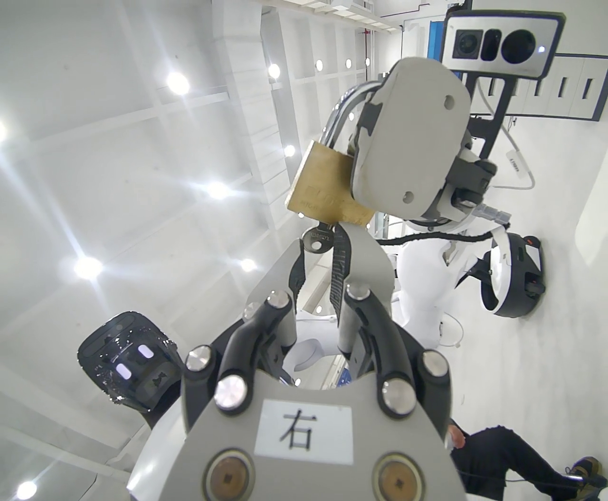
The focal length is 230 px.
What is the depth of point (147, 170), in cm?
267.3
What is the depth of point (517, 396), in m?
1.058
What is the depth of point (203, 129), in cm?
308.9
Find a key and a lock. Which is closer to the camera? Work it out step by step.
Key: at (317, 239), depth ≈ 14.1 cm
Lock: at (319, 193), depth ≈ 12.0 cm
Depths: 12.0 < 14.1
Answer: lock
